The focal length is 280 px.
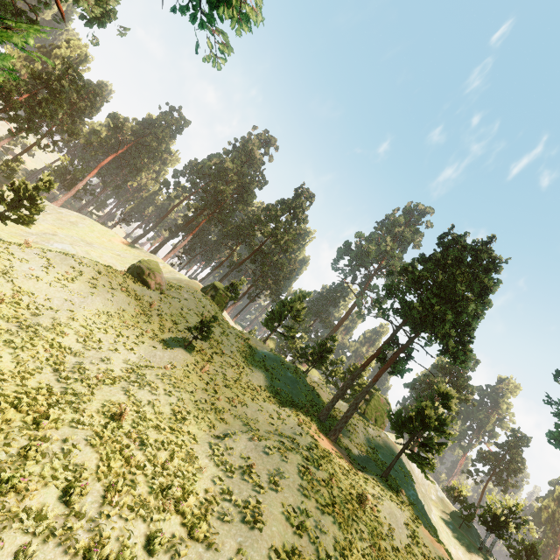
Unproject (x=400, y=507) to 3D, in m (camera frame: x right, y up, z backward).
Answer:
(7.67, -14.54, -17.86)

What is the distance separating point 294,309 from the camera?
38.4 m

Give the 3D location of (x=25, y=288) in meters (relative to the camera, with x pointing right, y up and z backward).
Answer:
(-16.91, -0.55, -18.62)

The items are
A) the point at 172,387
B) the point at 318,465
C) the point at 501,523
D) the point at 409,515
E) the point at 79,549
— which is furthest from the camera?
the point at 501,523

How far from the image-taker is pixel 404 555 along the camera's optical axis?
15.2 meters

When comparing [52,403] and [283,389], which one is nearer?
[52,403]

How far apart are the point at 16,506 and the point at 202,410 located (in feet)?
31.4

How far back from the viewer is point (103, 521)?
337 inches

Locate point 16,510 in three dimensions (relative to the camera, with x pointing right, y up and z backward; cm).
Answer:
(-736, -644, -782)

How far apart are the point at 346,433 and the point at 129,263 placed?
134 feet

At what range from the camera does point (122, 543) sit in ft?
27.2

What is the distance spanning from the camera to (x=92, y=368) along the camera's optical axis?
53.0 ft

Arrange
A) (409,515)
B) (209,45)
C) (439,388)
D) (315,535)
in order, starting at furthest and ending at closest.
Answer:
(439,388)
(409,515)
(315,535)
(209,45)

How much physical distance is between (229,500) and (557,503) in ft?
316

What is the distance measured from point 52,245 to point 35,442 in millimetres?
36678

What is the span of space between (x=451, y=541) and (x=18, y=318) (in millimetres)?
45060

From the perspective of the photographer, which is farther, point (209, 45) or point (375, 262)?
point (375, 262)

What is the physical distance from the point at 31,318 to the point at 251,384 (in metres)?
15.9

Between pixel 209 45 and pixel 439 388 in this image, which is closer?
pixel 209 45

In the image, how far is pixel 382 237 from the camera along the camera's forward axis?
2955 inches

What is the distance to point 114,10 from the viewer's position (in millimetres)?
28766

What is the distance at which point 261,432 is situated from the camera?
56.9 feet

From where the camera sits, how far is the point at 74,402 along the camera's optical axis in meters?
12.9
